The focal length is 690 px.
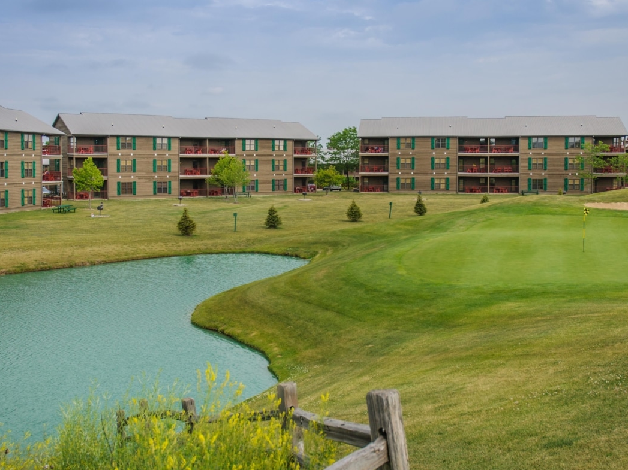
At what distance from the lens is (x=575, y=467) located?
8.57 m

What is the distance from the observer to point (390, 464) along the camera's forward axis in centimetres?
712

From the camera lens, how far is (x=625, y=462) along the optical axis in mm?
8459

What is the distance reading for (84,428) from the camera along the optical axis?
354 inches

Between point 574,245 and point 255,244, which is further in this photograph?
point 255,244

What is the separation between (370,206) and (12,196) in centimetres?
3614

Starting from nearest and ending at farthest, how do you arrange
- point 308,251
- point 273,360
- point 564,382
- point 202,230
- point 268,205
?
point 564,382 → point 273,360 → point 308,251 → point 202,230 → point 268,205

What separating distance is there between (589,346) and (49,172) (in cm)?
7424

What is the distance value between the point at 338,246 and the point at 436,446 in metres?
37.8

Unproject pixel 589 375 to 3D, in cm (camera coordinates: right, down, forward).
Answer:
(479, 245, 1203)

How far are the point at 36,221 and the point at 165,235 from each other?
13335mm

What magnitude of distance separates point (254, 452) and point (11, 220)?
57.1 metres

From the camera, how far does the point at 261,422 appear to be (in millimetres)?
9328

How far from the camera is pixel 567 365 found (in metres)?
13.1

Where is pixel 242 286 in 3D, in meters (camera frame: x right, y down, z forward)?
(-3.54, 2.56, 34.12)

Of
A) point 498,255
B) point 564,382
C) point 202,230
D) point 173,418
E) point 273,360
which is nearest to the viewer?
point 173,418

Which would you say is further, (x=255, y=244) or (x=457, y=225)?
(x=255, y=244)

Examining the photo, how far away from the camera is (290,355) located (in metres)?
23.6

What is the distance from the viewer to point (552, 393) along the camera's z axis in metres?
11.5

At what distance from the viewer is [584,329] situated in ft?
52.3

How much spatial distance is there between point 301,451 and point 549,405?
15.3 feet

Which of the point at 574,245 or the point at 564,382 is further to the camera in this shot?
the point at 574,245

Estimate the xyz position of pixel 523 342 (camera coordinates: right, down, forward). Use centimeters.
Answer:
(486, 249, 1601)
